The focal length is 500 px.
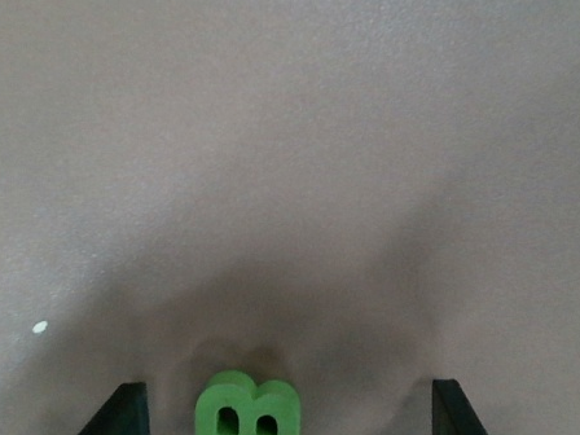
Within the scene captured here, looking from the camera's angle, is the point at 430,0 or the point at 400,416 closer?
the point at 430,0

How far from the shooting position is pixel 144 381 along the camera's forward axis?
0.525 ft

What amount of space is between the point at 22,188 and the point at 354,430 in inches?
4.96

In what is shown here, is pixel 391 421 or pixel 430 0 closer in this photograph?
pixel 430 0

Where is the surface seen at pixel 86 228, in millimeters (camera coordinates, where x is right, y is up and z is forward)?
(-61, -3, 155)

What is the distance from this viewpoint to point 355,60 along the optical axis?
0.139 m

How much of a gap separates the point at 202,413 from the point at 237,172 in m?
0.072

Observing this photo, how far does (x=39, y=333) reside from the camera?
0.530 feet

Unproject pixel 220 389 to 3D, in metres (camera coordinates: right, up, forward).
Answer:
(-0.020, -0.051, 0.150)

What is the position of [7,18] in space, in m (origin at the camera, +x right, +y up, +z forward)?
(-0.080, 0.057, 0.146)

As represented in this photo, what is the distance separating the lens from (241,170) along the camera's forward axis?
0.148 m

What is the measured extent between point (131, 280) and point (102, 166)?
3.5 cm

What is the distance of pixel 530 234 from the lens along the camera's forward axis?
0.470ft

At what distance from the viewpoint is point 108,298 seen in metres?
0.158

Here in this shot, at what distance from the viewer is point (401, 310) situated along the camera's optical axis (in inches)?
5.94

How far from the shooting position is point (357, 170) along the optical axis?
0.474 feet

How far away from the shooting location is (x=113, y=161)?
15.0cm

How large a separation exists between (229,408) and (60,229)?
75 millimetres

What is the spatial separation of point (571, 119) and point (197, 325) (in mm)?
126

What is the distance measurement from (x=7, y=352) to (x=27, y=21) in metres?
0.101
